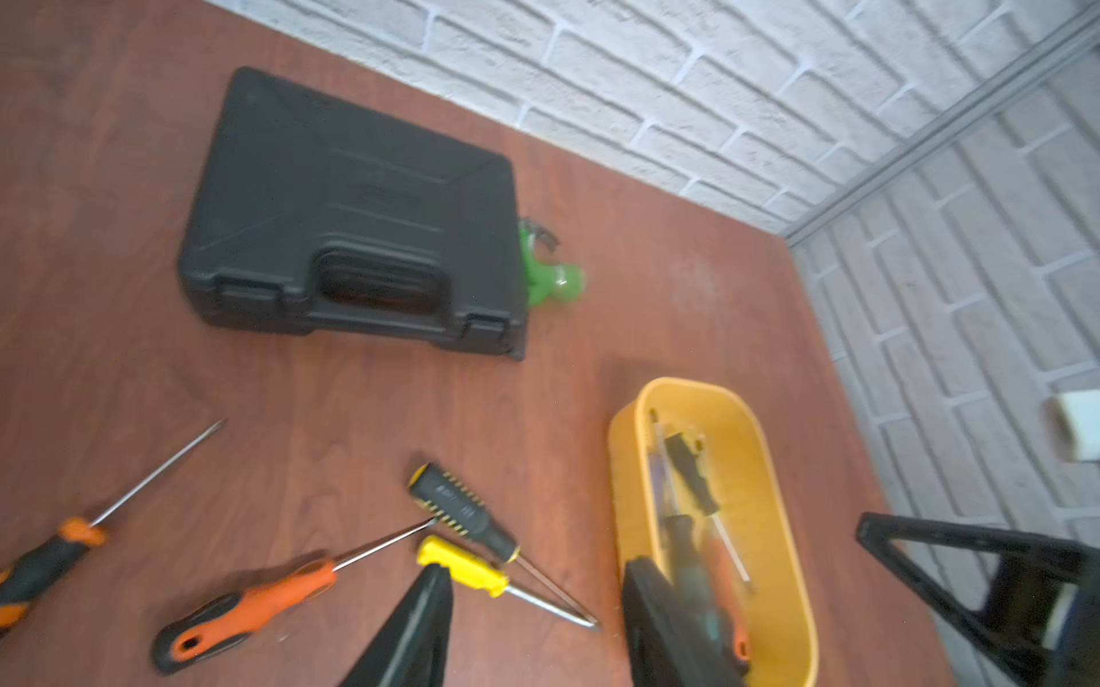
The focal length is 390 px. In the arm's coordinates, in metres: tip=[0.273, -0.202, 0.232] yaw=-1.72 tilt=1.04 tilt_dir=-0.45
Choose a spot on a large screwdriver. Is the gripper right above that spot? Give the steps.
Large screwdriver: at (437, 490)
Where the gripper would land: (397, 576)
Error right in the image: about 0.014 m
Error up in the image: about 0.050 m
Image right, in the arm's axes = (cos(yaw), sin(yaw)) = (cos(-1.72), sin(-1.72)) = (-0.149, -0.989)
Image up, in the arm's axes = (-sin(yaw), cos(yaw)) = (0.989, -0.149)
Move = error right * image right + error up * image up = 0.014 * (-0.149, -0.989) + 0.050 * (0.989, -0.149) = (0.047, -0.021) m
Goal = tip + move = (0.273, -0.202) + (0.047, -0.021) = (0.320, -0.223) m
Distance to move = sqrt(0.047^2 + (-0.021)^2) = 0.051 m
Lined up (within 0.02 m)? 0.051 >= 0.02, so no
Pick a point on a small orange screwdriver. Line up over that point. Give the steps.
Small orange screwdriver: at (235, 616)
Where the gripper would land: (397, 576)
Error right in the image: about -0.085 m
Error up in the image: about -0.019 m
Image right, in the arm's axes = (cos(yaw), sin(yaw)) = (cos(-1.72), sin(-1.72)) = (-0.149, -0.989)
Image up, in the arm's axes = (-sin(yaw), cos(yaw)) = (0.989, -0.149)
Move = error right * image right + error up * image up = -0.085 * (-0.149, -0.989) + (-0.019) * (0.989, -0.149) = (-0.006, 0.087) m
Goal = tip + move = (0.273, -0.202) + (-0.006, 0.087) = (0.267, -0.115) m
Distance to move = sqrt((-0.006)^2 + 0.087^2) = 0.087 m
Already lined up (within 0.02 m)? 0.087 >= 0.02, so no
